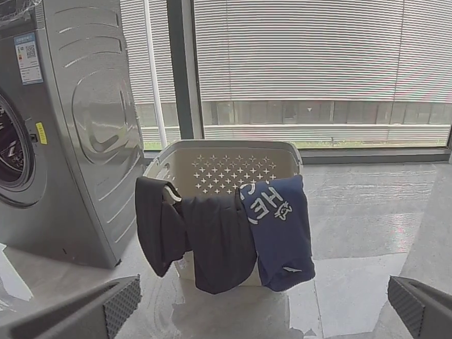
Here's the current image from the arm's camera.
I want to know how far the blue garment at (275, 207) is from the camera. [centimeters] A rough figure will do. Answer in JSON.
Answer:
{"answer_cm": 53}
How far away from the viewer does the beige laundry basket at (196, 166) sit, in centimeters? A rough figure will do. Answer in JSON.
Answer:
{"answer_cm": 82}
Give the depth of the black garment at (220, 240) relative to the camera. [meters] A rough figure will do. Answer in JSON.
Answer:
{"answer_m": 0.56}
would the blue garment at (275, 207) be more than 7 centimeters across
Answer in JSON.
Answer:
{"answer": true}
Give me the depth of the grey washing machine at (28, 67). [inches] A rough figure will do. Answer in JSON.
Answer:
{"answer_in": 18}
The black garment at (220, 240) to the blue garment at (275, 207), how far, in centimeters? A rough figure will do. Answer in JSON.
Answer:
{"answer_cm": 14}
